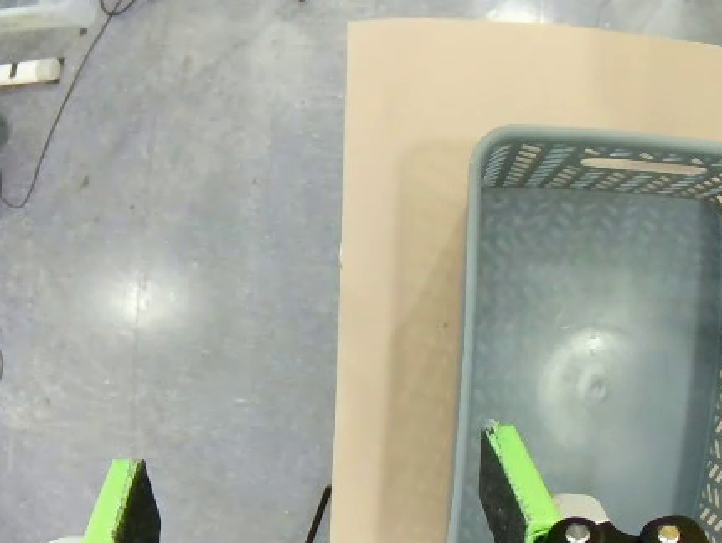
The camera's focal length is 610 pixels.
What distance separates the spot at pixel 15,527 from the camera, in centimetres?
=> 135.4 centimetres
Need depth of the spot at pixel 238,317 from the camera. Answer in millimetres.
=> 1321 millimetres
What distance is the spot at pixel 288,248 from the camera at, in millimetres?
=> 1315 millimetres
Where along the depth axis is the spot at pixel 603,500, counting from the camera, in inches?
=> 15.9 inches
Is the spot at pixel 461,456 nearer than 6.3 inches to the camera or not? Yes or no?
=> no
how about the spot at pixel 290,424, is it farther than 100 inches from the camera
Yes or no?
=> no
